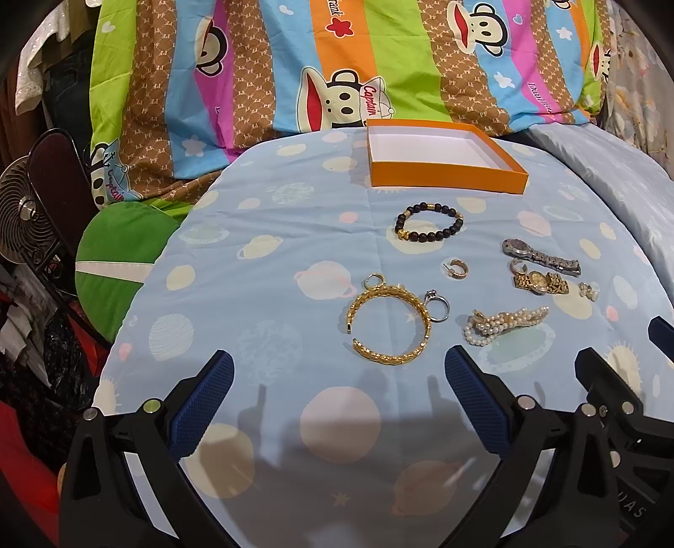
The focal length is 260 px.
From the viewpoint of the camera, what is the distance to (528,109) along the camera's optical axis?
413 millimetres

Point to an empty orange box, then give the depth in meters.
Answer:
(442, 173), 0.266 meters

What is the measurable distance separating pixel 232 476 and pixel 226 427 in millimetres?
33

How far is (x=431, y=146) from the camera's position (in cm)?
37.4

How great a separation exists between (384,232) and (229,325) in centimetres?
15.9

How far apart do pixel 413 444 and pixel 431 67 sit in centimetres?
68.1

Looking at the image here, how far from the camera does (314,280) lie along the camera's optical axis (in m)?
0.208

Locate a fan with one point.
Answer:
(25,219)

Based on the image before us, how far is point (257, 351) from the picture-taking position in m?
0.171

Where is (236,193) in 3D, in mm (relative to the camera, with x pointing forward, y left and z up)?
(325, 137, 109)

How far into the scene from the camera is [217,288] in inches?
8.39

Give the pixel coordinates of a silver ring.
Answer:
(438,302)

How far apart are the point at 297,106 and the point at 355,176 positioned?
12.61 inches

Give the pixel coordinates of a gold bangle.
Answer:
[389, 324]

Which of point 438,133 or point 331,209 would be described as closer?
point 331,209

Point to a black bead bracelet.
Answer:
[429,221]

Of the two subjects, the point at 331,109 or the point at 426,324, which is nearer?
the point at 426,324

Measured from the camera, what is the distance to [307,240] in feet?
0.795

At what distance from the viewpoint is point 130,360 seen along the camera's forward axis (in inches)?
6.56

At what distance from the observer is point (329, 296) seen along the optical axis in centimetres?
19.6

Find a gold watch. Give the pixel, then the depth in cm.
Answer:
(538,282), 17.1 cm

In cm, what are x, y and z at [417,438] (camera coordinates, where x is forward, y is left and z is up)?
(12.1, -4.6, -9.4)

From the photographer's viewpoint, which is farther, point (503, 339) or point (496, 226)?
point (496, 226)
